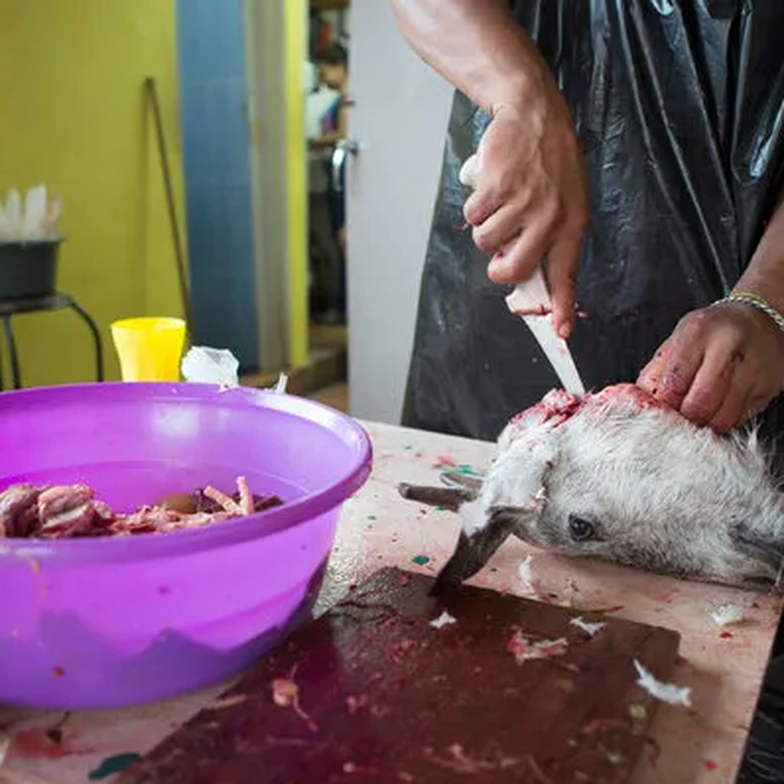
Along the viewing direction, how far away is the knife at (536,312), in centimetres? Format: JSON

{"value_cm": 94}

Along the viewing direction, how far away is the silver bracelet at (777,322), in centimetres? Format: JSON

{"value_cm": 90}

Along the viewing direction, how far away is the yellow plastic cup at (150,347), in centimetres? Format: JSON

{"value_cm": 102}

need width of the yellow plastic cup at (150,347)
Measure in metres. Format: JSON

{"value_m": 0.06}

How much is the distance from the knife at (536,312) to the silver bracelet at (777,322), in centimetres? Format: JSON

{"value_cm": 20}

